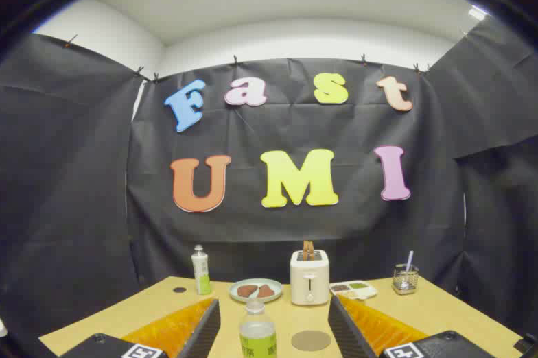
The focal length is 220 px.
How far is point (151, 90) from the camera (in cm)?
104.1
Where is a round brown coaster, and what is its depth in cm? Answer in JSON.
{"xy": [311, 341], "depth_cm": 42.8}
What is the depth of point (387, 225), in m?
0.94
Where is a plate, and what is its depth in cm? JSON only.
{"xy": [233, 293], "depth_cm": 72.2}
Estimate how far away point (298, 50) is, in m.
1.06
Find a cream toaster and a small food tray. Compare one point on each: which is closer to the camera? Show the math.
Cream toaster: at (310, 277), depth ≈ 62.2 cm
Small food tray: at (355, 289), depth ≈ 70.0 cm
Comparison: 62.2 < 70.0
Closer: cream toaster
